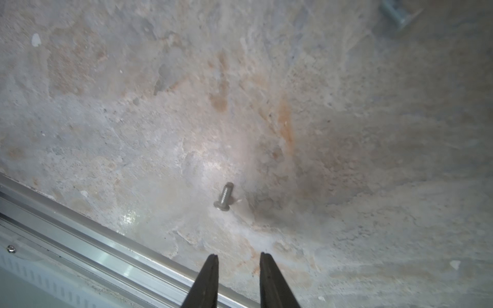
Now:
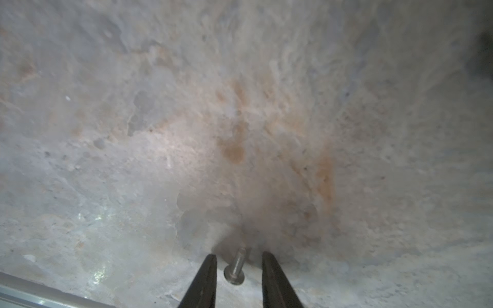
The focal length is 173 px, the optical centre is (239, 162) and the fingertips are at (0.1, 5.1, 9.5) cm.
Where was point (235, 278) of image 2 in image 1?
[223, 207]
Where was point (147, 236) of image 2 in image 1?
[162, 175]
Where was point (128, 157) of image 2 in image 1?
[152, 111]
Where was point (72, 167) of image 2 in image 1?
[118, 120]
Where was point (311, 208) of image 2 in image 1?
[277, 149]
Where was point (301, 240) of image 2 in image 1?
[273, 179]
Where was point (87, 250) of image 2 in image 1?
[121, 187]
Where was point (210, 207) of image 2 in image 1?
[205, 149]
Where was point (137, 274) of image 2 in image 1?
[153, 210]
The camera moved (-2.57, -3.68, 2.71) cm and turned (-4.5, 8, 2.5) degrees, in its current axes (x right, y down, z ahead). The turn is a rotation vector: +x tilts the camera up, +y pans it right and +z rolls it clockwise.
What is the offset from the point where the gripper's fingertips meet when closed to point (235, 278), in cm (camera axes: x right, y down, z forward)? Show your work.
In image 1: (223, 207)
Lens distortion: small
Without the rotation = (223, 207) rotated by (4.5, -8, -2.5) degrees = (200, 195)
Shift in y = 195 - 278 = -83 px
Pixels from centre = 195 - 162 = 33 px
Depth = (focal length * move down - pixels from centre * move ahead) / shift = (173 * (-3.68) - 33 * 2.71) / (-83) = (-636.64 - 89.43) / (-83) = -726.07 / (-83) = 8.7 cm
Right of the camera: about -0.2 cm
Down from the camera: about 5.5 cm
From the fingertips = (right, down, depth) - fingertips = (-0.2, 5.5, 8.7) - (0.1, 5.1, 9.5) = (-0.3, 0.4, -0.8) cm
Between the fingers? yes
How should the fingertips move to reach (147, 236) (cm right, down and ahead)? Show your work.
In image 1: (162, 175)
Lens distortion: small
Without the rotation = (162, 175) rotated by (4.5, -8, -2.5) degrees = (132, 166)
Shift in y = 166 - 236 = -70 px
Pixels from centre = 166 - 162 = 4 px
Depth = (focal length * move down - pixels from centre * move ahead) / shift = (173 * (-3.68) - 4 * 2.71) / (-70) = (-636.64 - 10.84) / (-70) = -647.48 / (-70) = 9.2 cm
Right of the camera: about -4.9 cm
Down from the camera: about 3.7 cm
From the fingertips = (right, down, depth) - fingertips = (-4.9, 3.7, 9.2) - (0.1, 5.1, 9.5) = (-5.0, -1.4, -0.3) cm
Between the fingers? maybe
